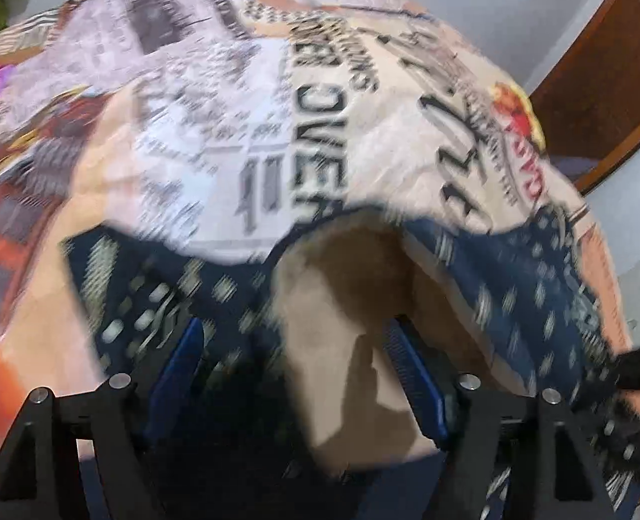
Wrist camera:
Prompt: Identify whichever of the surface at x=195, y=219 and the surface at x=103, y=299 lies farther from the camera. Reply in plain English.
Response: The surface at x=195, y=219 is more distant.

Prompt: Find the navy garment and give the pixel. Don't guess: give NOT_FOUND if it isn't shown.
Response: x=175, y=288

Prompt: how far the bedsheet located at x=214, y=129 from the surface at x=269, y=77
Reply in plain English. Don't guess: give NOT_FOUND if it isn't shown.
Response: Looks like 0.06 m.

